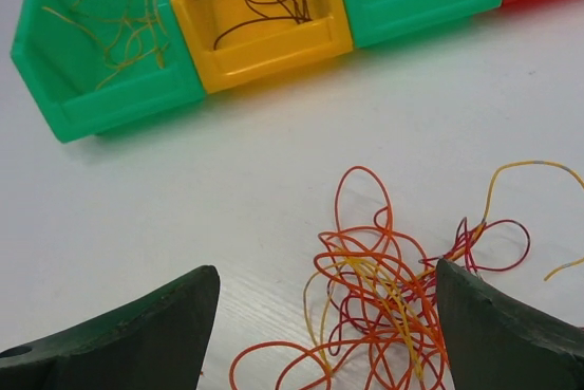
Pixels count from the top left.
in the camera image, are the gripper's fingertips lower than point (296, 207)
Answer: yes
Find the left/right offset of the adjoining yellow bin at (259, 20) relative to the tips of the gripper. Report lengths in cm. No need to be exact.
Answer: left 7
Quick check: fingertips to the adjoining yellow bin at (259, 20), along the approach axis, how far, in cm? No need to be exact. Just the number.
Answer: 31
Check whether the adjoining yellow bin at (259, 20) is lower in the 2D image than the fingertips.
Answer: no
